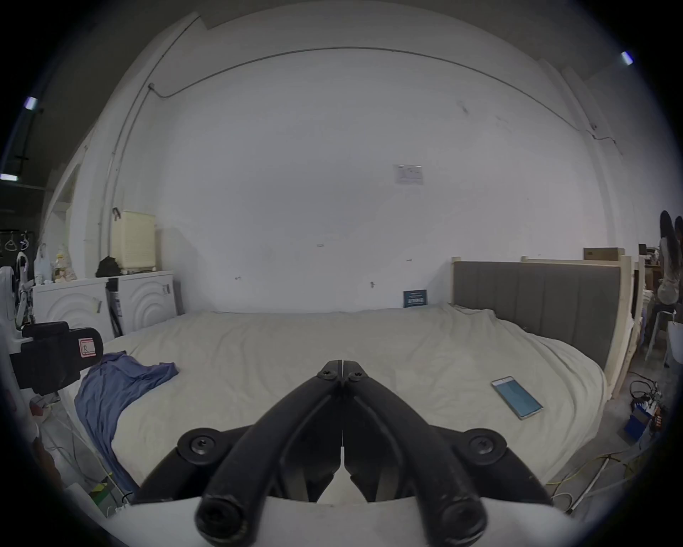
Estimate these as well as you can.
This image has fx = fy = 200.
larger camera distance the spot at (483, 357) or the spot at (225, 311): the spot at (225, 311)
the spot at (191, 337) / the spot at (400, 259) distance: 53.0 inches
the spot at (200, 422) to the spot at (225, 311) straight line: 49.2 inches
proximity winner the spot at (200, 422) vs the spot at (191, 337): the spot at (200, 422)
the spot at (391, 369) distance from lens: 22.0 inches
